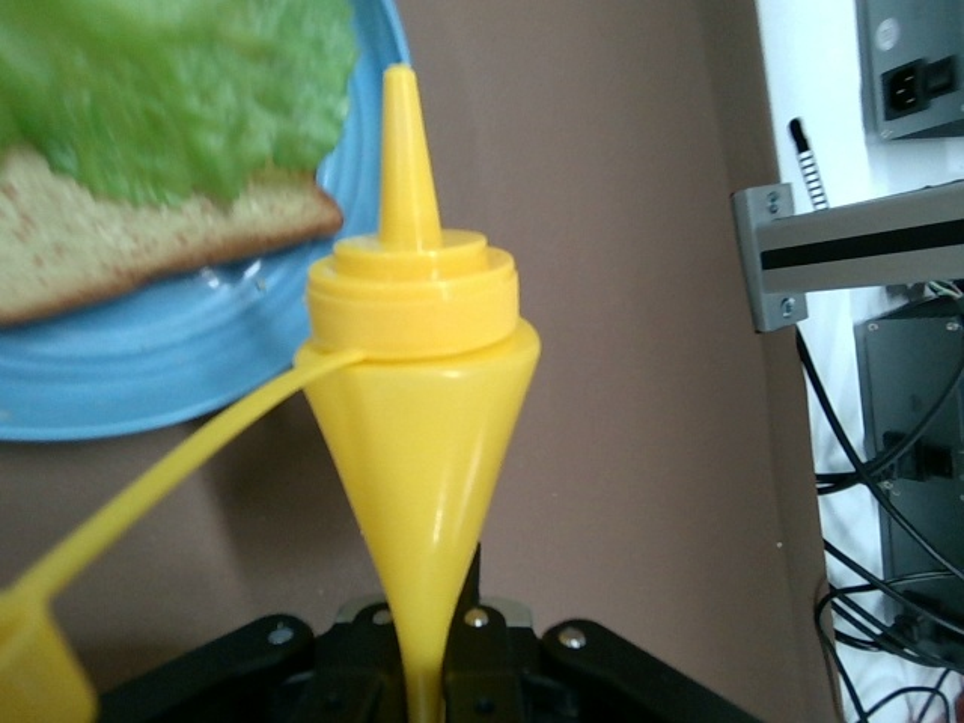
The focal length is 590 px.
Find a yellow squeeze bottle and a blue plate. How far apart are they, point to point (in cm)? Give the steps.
Yellow squeeze bottle: at (416, 420), depth: about 10.2 cm
Blue plate: at (155, 357), depth: about 17.8 cm
Offset across the image: about 9.0 cm
Depth offset = 17.8 - 10.2 = 7.6 cm
Distance = sqrt(offset across the image^2 + depth offset^2) = sqrt(9.0^2 + 7.6^2) = 11.8 cm
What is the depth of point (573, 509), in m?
0.272
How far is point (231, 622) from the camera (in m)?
0.200
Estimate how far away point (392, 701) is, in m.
0.100
